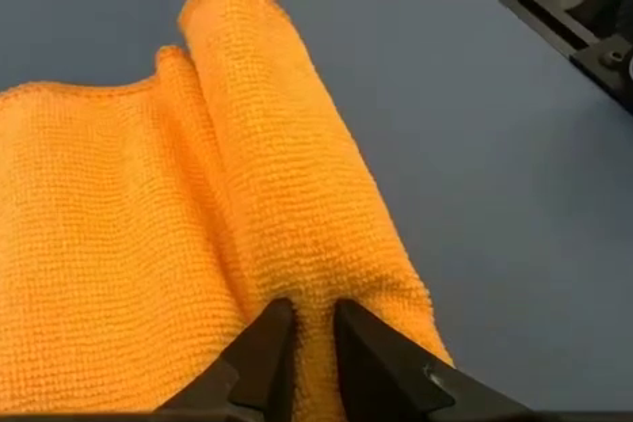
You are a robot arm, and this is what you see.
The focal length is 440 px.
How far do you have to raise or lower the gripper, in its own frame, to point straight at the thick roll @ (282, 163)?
Up by 36 mm.

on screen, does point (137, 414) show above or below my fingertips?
Below.

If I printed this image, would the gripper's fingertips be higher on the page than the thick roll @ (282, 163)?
No.

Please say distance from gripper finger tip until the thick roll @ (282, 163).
44 mm.

